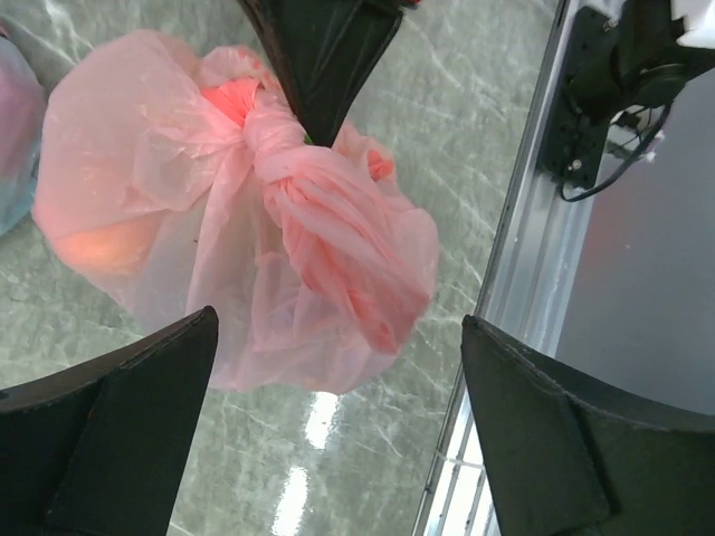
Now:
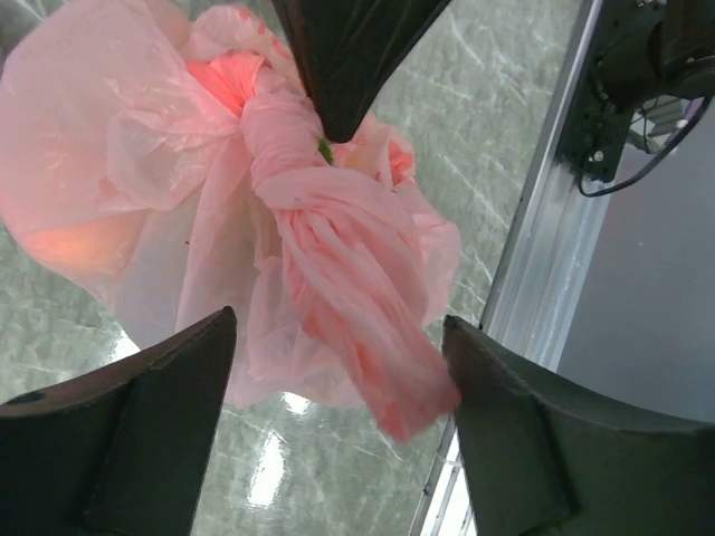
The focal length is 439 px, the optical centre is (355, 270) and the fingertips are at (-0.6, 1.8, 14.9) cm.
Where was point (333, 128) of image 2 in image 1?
[315, 137]
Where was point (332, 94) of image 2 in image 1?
[311, 111]
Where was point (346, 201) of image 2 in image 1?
[325, 169]
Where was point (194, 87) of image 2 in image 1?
[207, 107]
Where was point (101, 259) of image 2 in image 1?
[121, 261]
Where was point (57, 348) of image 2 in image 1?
[82, 347]
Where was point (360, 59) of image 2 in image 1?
[331, 83]
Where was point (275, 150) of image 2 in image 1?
[270, 143]
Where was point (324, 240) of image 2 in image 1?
[311, 195]
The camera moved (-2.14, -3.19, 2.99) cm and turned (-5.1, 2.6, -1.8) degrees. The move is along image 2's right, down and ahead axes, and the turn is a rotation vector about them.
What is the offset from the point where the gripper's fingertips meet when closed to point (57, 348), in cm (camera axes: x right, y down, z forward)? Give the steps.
In image 1: (82, 347)
Lens distortion: small
Without the rotation = (82, 347) rotated by (5.1, -2.6, 1.8) degrees = (55, 300)
Shift in y = 300 - 348 = -48 px
Pixels from centre = 300 - 270 = 30 px
Depth = (focal length * move down - pixels from centre * move ahead) / shift = (439 * (-3.19) - 30 * 2.99) / (-48) = (-1400.41 - 89.7) / (-48) = -1490.11 / (-48) = 31.0 cm
Right of the camera: about -21.4 cm
Down from the camera: about 5.6 cm
Offset = (right, down, depth) - fingertips = (-21.4, 5.6, 31.0) - (-0.6, 1.8, 14.9) = (-20.8, 3.8, 16.1) cm
Between the fingers? no
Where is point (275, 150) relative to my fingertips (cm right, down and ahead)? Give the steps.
In image 1: (270, 143)
Lens distortion: small
Without the rotation = (270, 143) rotated by (5.1, -2.6, 1.8) degrees = (251, 95)
Shift in y = 95 - 150 = -55 px
Pixels from centre = 95 - 270 = -175 px
Depth = (focal length * move down - pixels from centre * move ahead) / shift = (439 * (-3.19) - (-175) * 2.99) / (-55) = (-1400.41 - (-523.25)) / (-55) = -877.16 / (-55) = 15.9 cm
Right of the camera = (x - centre x) * depth / focal length = (275 - 355) * 15.9 / 439 = -2.9 cm
Down from the camera = (y - centre y) * depth / focal length = (150 - 270) * 15.9 / 439 = -4.3 cm
Offset = (right, down, depth) - fingertips = (-2.9, -4.3, 15.9) - (-0.6, 1.8, 14.9) = (-2.3, -6.1, 1.0) cm
Between the fingers? no
